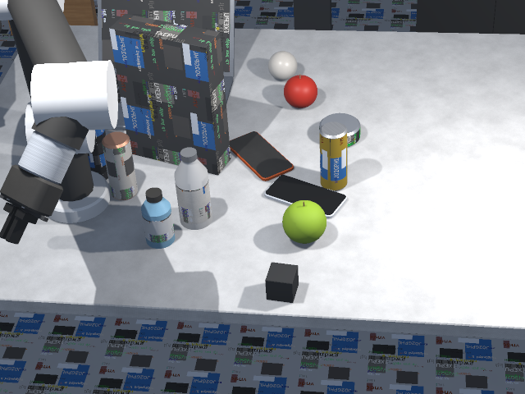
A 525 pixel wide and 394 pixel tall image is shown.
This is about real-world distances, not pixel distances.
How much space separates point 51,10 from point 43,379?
1.292 m

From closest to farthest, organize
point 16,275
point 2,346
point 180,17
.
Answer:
point 16,275 < point 180,17 < point 2,346

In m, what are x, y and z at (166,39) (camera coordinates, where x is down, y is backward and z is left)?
(-0.293, -1.969, 0.180)

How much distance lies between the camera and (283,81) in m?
2.383

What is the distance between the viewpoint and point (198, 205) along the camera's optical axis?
6.451ft

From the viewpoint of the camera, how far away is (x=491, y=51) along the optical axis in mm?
2437

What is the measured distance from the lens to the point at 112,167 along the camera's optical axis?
79.80 inches

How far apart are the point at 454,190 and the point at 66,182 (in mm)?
745

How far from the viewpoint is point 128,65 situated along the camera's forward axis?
2.049 m

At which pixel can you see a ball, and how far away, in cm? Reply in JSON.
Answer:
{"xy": [282, 66], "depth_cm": 234.0}

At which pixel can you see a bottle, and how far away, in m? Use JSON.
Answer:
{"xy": [157, 219], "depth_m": 1.921}

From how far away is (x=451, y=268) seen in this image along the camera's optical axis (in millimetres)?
1886

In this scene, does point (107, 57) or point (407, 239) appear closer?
point (407, 239)

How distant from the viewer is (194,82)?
78.84 inches

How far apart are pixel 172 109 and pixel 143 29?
0.556ft

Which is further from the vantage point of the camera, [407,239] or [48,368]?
[48,368]

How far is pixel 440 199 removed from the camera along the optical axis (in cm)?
203.6

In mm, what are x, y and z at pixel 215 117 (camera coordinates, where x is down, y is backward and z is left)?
(-154, -2050, 92)

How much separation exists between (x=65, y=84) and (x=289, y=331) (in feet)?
4.555
